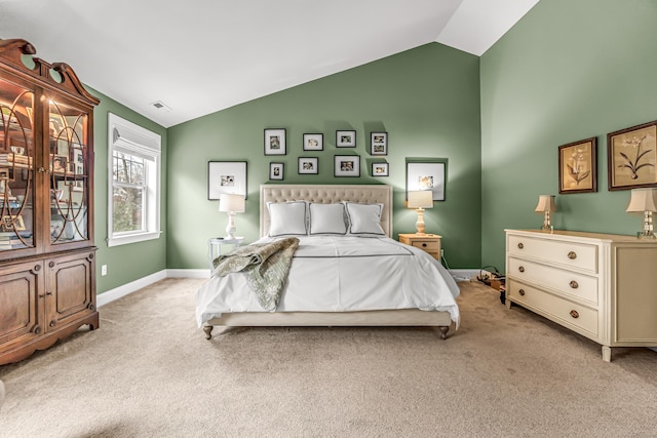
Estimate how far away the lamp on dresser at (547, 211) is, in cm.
299.1
